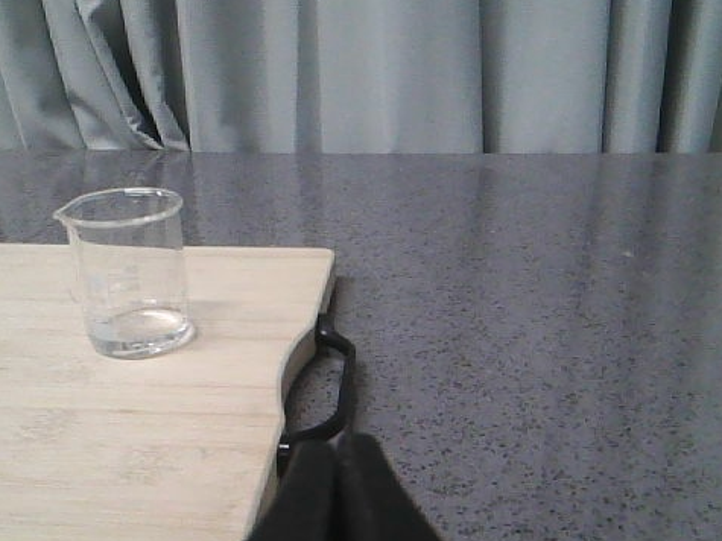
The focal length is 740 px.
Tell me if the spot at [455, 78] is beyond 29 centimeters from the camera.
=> Yep.
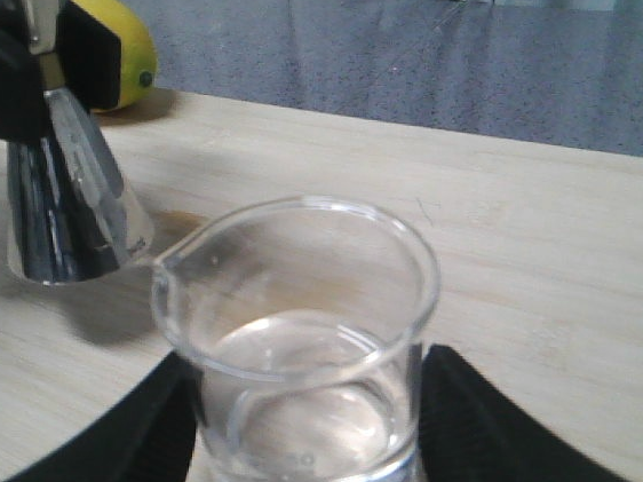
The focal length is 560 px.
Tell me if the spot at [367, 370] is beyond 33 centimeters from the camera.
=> Nope.
